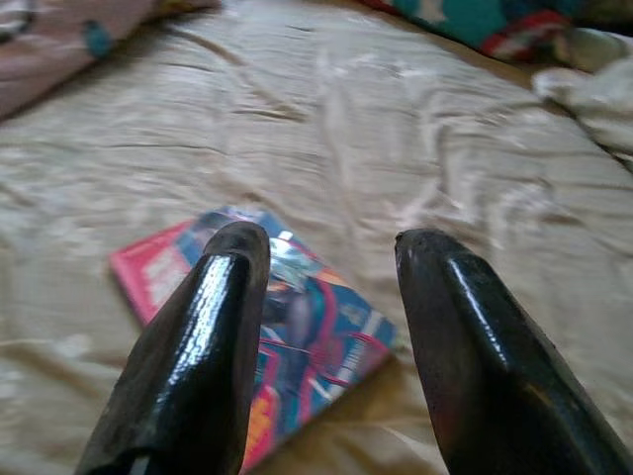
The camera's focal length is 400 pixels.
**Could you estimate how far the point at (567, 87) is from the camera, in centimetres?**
~63.8 cm.

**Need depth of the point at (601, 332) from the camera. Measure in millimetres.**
~336 mm.

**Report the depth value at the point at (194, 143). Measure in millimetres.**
~476 mm.

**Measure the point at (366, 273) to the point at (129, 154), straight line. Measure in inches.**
~11.8 in.

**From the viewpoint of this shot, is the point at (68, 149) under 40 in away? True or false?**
True.

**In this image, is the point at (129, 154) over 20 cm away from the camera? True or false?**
True.

